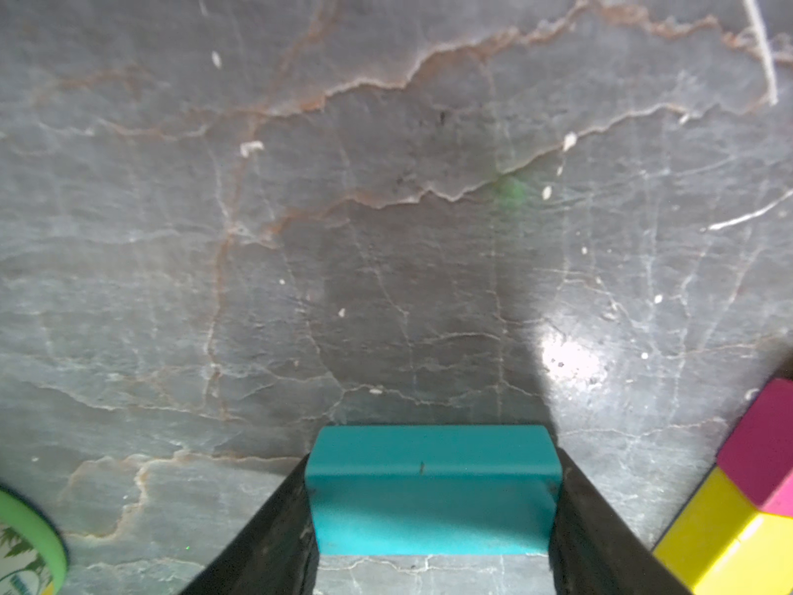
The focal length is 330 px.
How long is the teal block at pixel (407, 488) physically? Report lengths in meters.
approximately 0.060 m
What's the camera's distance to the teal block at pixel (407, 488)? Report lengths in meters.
approximately 0.079 m
